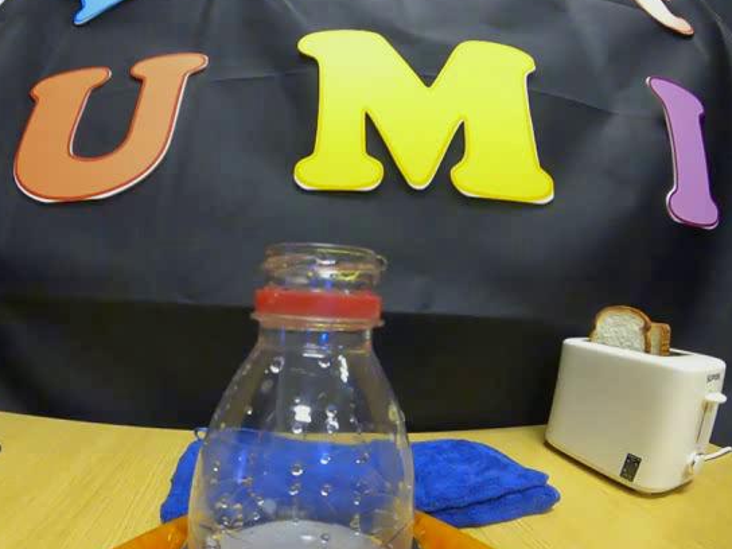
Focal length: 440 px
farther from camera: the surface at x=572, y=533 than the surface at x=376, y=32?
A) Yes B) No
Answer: B
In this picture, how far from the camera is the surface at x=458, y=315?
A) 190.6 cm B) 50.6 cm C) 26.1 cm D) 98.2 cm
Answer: B
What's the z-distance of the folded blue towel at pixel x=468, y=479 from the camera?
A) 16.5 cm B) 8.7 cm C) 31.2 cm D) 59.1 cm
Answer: C
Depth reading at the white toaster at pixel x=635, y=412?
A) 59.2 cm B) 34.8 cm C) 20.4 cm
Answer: B
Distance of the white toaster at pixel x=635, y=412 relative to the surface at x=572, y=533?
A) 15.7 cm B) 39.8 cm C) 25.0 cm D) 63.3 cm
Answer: A
